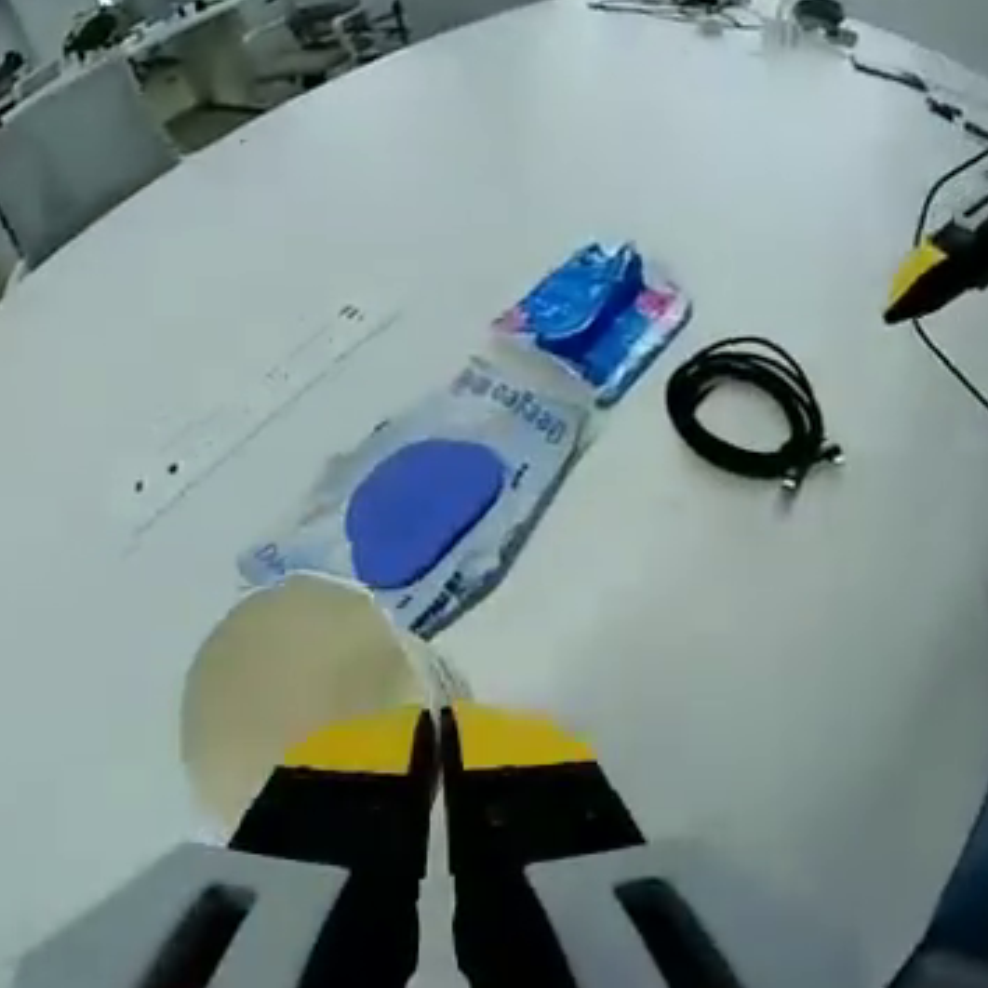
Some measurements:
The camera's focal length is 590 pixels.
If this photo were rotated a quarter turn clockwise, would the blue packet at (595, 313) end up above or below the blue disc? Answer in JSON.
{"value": "below"}

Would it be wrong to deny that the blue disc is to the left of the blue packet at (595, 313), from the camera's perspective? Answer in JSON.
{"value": "yes"}

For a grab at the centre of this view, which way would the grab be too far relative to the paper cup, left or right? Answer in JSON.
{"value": "right"}

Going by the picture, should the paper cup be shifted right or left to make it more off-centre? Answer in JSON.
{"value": "left"}

